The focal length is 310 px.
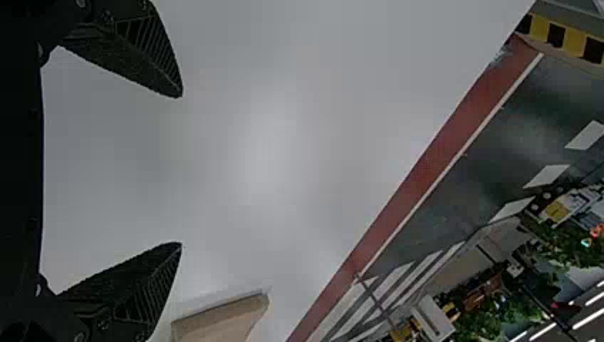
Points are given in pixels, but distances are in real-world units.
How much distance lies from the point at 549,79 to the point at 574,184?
7100 mm

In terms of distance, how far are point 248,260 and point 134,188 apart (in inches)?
9.71

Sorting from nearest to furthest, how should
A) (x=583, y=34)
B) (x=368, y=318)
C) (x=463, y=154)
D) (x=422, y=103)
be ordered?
(x=422, y=103)
(x=583, y=34)
(x=463, y=154)
(x=368, y=318)

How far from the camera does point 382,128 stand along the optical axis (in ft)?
1.43

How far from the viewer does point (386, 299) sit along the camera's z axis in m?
5.57

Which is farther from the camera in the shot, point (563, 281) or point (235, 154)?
point (563, 281)

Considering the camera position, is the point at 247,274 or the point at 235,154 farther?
the point at 247,274

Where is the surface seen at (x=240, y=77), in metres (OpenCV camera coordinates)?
(-0.054, -0.080, 0.269)

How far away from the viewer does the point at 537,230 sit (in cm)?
699.1

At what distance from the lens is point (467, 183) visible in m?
3.58

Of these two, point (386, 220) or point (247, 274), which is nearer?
point (247, 274)

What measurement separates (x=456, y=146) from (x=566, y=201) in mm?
6219

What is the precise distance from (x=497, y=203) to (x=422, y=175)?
322.9cm

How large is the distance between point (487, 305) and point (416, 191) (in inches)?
317.99

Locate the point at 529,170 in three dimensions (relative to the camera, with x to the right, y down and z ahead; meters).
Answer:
(3.545, 0.007, 4.773)

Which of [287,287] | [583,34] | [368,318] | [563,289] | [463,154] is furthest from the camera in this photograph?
[563,289]

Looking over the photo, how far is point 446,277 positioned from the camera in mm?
7147

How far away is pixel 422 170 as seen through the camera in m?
2.69

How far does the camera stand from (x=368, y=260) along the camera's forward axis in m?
3.54

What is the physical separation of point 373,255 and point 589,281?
25.763ft

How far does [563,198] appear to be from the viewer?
6904 millimetres

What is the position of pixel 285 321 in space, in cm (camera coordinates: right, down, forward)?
(-4.3, 39.2, 79.5)

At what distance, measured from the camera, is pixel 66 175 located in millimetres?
245
